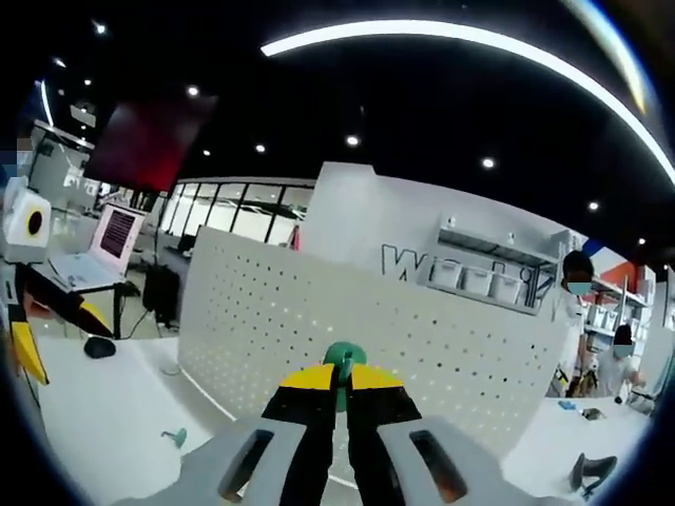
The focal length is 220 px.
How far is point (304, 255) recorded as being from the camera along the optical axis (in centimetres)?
32.7

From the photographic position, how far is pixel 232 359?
1.148 feet

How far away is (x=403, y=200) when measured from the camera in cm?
275.8

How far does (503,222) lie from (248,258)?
2998mm

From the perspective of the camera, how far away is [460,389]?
22.5 centimetres

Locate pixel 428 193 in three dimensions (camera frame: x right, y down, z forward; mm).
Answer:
(1148, -884, 2673)

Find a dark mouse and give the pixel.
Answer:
(100, 345)

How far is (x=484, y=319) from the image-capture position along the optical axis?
0.756 feet

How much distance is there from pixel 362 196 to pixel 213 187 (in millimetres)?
4118

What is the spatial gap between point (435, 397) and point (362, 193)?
274.3 centimetres

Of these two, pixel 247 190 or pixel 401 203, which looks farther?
pixel 247 190

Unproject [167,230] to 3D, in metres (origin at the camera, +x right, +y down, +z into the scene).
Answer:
(-4.534, -0.797, 4.481)

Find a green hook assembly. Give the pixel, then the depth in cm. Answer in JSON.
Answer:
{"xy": [343, 358], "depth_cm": 11.9}

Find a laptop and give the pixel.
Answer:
[100,248]

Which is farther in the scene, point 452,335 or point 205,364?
point 205,364

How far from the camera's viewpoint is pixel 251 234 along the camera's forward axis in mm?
4073

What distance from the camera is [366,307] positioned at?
285 millimetres

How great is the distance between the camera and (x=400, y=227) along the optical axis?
2720mm

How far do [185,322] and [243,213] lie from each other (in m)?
4.322

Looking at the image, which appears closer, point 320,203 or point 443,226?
point 443,226
